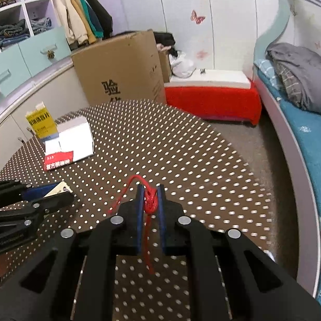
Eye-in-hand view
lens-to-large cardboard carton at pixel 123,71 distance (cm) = 75.6
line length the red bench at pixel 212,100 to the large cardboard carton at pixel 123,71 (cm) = 70.6
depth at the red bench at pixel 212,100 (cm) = 113.0
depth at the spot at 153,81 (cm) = 86.2
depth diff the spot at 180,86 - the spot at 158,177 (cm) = 93.3
